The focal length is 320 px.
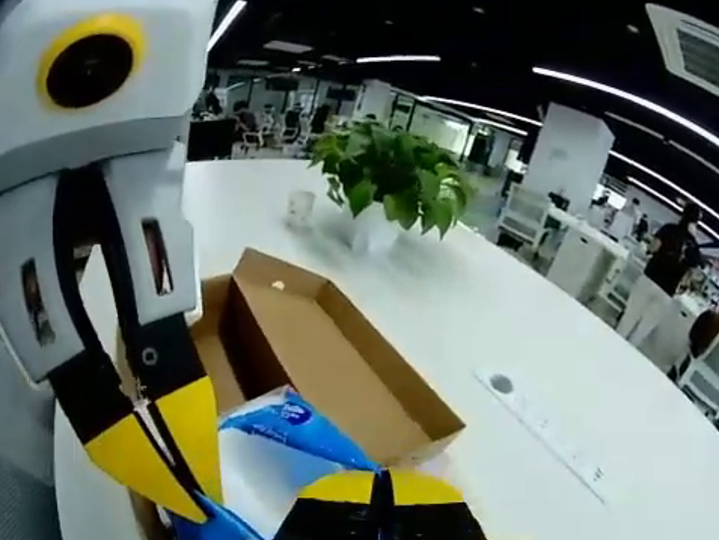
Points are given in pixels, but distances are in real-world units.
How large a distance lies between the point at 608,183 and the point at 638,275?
3895mm

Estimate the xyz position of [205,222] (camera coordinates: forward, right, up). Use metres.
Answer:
(0.751, -0.395, 0.133)

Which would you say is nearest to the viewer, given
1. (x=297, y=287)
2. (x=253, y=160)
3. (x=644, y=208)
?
(x=297, y=287)

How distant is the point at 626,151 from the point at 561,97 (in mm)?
1705

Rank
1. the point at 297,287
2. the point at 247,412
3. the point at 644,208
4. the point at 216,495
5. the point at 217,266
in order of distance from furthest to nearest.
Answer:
the point at 644,208
the point at 217,266
the point at 297,287
the point at 247,412
the point at 216,495

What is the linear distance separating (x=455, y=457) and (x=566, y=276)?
2970 mm

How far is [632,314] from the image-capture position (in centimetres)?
189.4

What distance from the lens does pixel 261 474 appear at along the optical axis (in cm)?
10.2

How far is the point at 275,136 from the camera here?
501.1 centimetres

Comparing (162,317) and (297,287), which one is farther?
(297,287)

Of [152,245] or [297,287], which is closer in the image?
[152,245]

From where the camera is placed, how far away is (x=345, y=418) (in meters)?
0.249

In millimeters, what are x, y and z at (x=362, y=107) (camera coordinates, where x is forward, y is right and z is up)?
(5981, 14, 3363)

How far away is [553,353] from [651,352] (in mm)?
2486

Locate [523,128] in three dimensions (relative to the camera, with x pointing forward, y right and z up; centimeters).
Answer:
(497.8, 295.3, 275.2)

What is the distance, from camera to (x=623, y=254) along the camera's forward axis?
227.3 centimetres

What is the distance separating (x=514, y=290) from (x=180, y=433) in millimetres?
821

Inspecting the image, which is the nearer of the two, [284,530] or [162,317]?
[284,530]

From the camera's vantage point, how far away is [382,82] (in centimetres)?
576.1

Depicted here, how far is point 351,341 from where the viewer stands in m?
0.422

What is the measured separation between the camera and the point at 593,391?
446mm

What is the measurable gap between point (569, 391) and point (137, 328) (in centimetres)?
59.1

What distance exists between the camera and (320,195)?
113.3 centimetres
